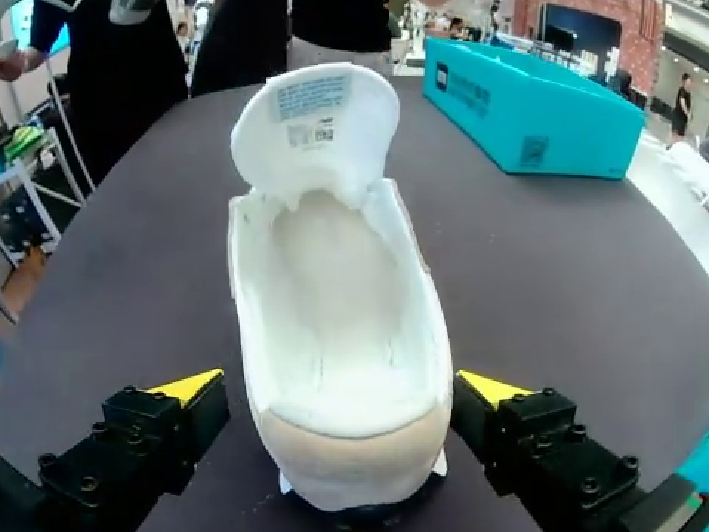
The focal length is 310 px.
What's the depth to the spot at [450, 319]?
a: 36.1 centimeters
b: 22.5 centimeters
b: 22.5 centimeters
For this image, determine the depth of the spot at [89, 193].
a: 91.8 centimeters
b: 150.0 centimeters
b: 150.0 centimeters
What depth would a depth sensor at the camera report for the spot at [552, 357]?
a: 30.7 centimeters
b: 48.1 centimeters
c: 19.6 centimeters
c: 19.6 centimeters
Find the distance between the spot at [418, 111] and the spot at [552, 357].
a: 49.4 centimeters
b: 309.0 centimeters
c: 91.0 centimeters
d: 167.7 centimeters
a: 49.4 centimeters
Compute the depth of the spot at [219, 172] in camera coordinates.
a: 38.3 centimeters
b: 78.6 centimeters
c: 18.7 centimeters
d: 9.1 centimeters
a: 38.3 centimeters
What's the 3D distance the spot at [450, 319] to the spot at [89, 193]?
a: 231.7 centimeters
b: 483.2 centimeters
a: 231.7 centimeters
